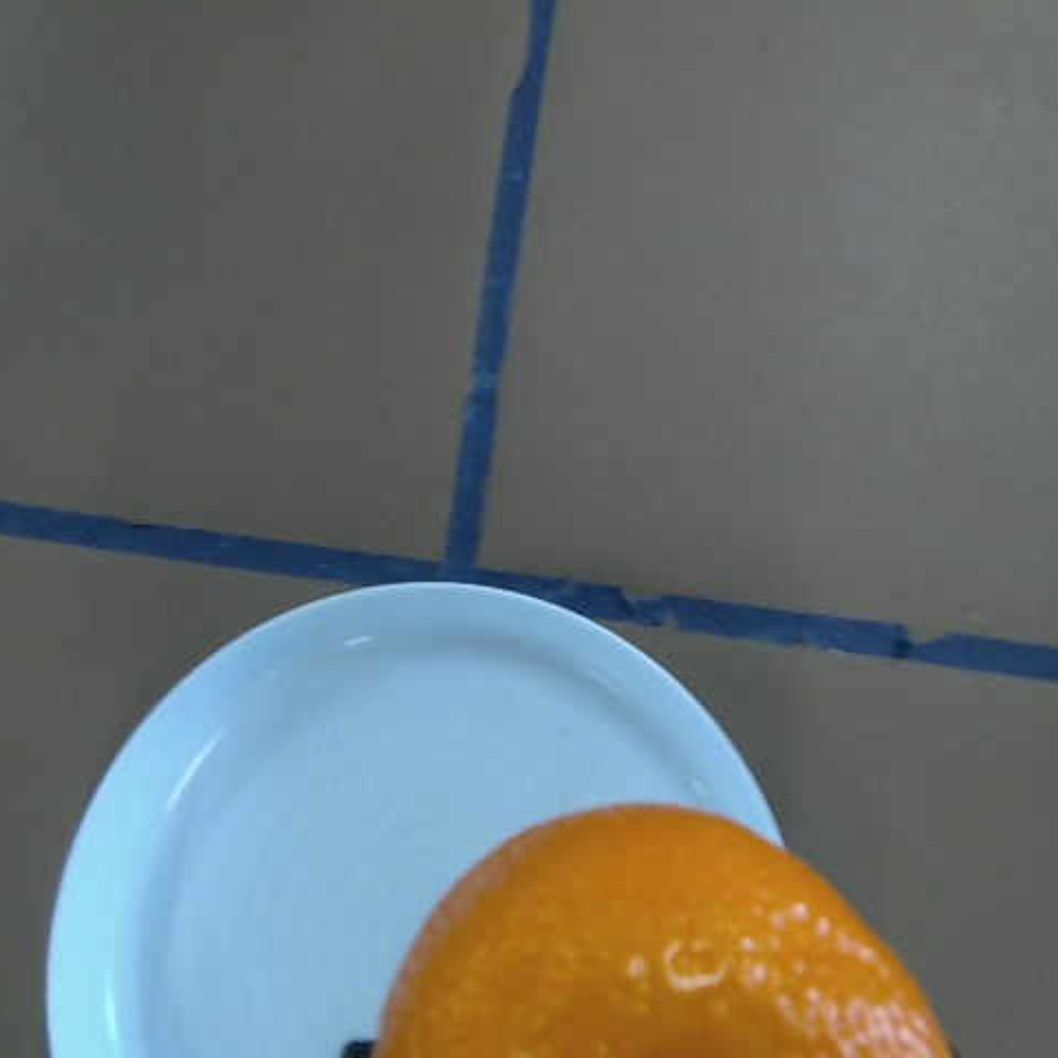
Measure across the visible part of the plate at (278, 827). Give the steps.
Real span ≈ 17.7 cm
Edges: (48, 963), (658, 665)
Span in the image = √((658 - 48)² + (963 - 665)²) = 679 px
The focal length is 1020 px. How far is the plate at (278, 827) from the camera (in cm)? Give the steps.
Distance = focal length · real span / span in the image = 1020 · 17.7 / 679 = 26.6 cm
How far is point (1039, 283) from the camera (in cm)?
31.1
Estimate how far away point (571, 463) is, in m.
0.30
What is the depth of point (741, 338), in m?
0.31
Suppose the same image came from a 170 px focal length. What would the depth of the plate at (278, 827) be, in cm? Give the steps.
Distance = focal length · real span / span in the image = 170 · 17.7 / 679 = 4.4 cm
